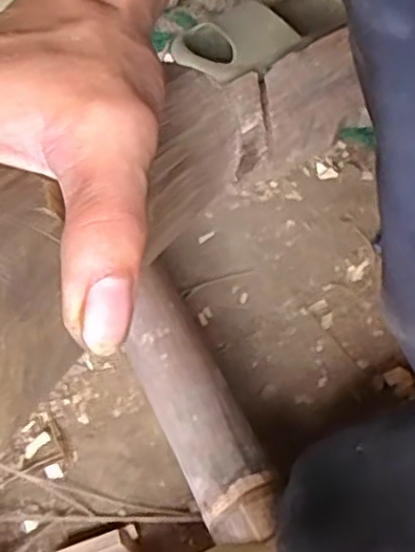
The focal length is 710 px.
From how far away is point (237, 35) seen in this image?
0.71 m

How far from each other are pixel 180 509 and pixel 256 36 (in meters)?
0.46

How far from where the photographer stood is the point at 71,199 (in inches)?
7.39

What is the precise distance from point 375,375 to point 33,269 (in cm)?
45.0

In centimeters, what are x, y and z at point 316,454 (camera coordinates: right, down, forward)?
(6.8, 10.9, 46.3)

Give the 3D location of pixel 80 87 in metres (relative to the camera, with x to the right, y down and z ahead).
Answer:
(-0.035, -0.053, 0.193)

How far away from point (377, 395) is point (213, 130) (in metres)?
0.36

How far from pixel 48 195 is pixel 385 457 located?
309mm

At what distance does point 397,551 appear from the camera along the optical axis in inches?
16.15

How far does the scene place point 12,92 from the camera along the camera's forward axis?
0.623ft

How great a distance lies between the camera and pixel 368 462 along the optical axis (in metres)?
0.44

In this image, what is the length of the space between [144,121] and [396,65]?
9.0 centimetres

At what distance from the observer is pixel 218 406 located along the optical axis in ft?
1.63

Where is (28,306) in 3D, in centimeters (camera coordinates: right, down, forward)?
(-4.3, 0.7, 17.5)

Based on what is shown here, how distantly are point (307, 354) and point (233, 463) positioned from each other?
0.15m

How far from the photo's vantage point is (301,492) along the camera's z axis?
439mm

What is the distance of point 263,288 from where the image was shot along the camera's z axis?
0.64 metres

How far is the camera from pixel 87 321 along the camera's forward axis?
0.18m
